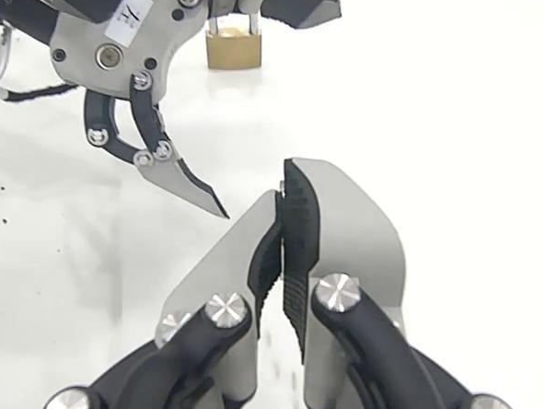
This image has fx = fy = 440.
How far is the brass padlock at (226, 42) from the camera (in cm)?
35.0
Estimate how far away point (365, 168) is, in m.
0.313
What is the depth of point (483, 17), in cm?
43.2
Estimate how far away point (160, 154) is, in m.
0.213
